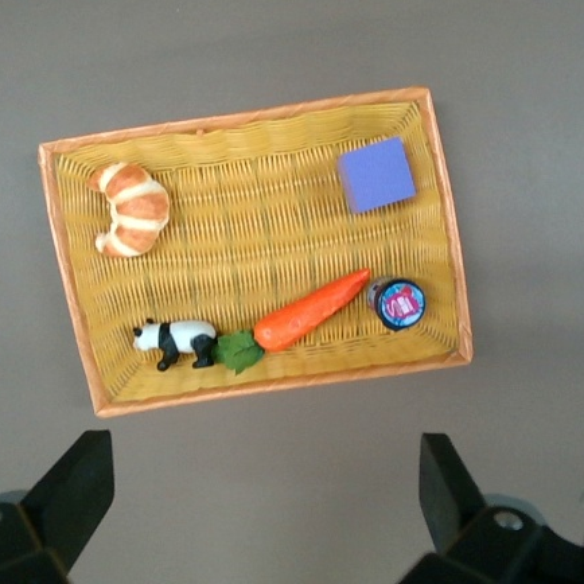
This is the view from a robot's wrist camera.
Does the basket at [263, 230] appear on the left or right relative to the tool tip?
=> Pretty sure it's left.
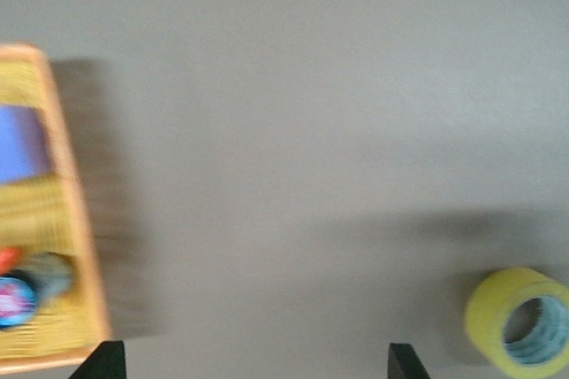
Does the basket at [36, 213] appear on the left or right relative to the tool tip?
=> Pretty sure it's left.
